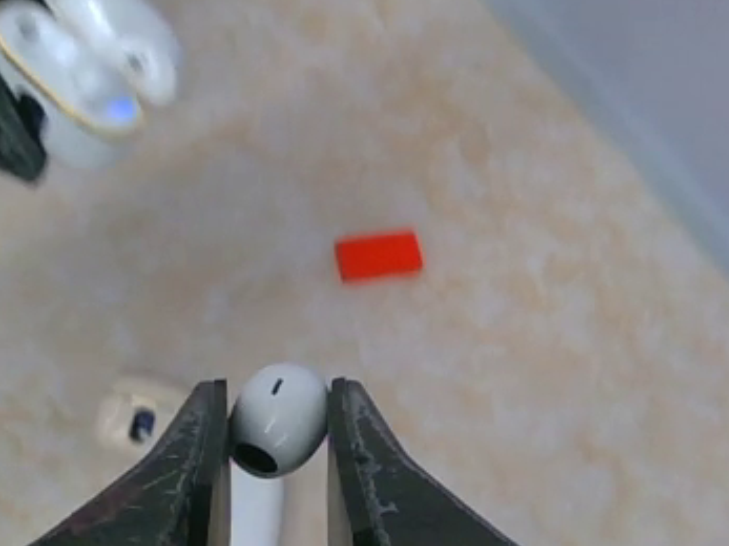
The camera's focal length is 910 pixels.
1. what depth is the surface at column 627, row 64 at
approx. 24.6in
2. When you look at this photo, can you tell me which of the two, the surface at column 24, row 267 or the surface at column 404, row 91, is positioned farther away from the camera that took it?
the surface at column 404, row 91
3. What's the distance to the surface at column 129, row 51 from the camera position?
approx. 10.0in
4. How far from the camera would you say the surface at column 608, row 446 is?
approx. 22.0in
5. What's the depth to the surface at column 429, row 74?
approx. 24.7in
